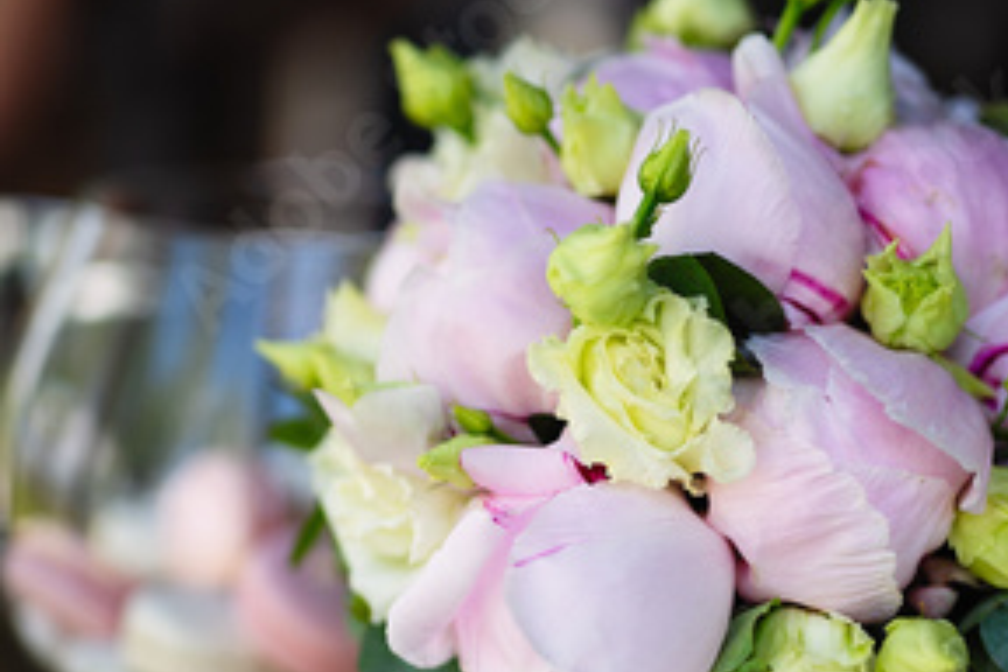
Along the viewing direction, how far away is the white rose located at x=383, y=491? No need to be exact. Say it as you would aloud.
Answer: sixty-one centimetres
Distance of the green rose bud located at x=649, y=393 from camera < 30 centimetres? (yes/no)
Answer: no
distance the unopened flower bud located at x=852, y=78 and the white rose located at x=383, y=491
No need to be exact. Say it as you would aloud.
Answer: fifteen centimetres
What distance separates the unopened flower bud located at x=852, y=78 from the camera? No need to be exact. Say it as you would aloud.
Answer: fifty-nine centimetres
